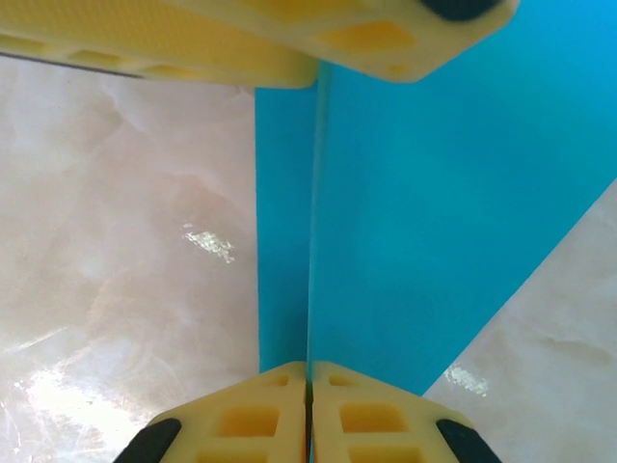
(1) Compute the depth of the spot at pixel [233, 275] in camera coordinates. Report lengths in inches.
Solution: Close to 4.1 inches.
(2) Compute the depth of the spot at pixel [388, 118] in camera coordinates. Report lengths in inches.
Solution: Close to 4.2 inches.
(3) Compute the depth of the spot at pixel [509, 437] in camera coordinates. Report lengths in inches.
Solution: Close to 4.2 inches.
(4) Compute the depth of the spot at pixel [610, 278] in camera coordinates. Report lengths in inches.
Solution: Close to 4.4 inches.
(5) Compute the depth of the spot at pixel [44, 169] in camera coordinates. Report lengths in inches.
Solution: Close to 4.0 inches.
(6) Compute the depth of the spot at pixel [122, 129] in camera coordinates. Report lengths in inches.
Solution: Close to 4.1 inches.
